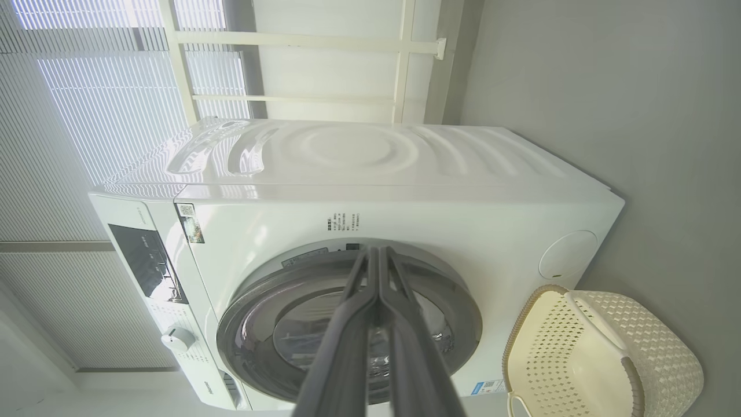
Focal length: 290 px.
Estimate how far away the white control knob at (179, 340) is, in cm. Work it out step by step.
True size ≈ 5.7 cm
Opposite edges: (167, 329), (188, 347)
Apparent size = √((188 − 167)² + (347 − 329)²) = 28 px
Distance from the camera = focal length × true size / apparent size = 290 × 5.7 / 28 = 59.0 cm
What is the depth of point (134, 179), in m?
0.469
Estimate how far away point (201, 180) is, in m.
0.457
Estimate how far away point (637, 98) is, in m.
0.458
